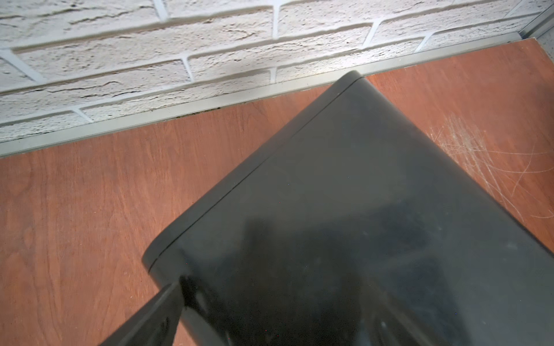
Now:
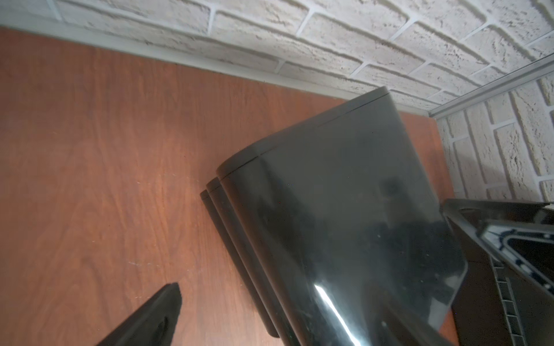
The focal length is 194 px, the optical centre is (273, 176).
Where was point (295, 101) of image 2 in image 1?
[299, 105]
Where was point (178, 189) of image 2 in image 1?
hidden
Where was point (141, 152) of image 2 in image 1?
[156, 210]
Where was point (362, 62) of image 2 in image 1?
[372, 23]
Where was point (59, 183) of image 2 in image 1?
[103, 252]
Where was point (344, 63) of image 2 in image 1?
[348, 36]
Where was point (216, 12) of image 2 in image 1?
[188, 59]
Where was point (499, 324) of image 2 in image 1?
out of view
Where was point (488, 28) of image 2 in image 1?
out of view
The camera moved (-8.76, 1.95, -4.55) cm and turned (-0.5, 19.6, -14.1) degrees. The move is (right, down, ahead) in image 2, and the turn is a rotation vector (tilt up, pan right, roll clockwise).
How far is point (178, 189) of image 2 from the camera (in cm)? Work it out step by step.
Match in image 1: hidden, so can't triangulate
Depth by eye ~ 26.7 cm
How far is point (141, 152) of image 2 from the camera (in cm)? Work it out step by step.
Match in image 1: (156, 210)
Lens distortion: small
With the camera's turn undone = (156, 210) rotated by (0.5, -19.6, 14.1) degrees = (29, 170)
Disparity in x = 29 - 141 = -112 px
Pixels from centre = 29 - 273 = -244 px
Depth = (focal length * move right - pixels from centre * move ahead) / disparity = (194 * (-8.76) - (-244) * (-4.55)) / (-112) = (-1699.44 - 1110.2) / (-112) = -2809.64 / (-112) = 25.1 cm
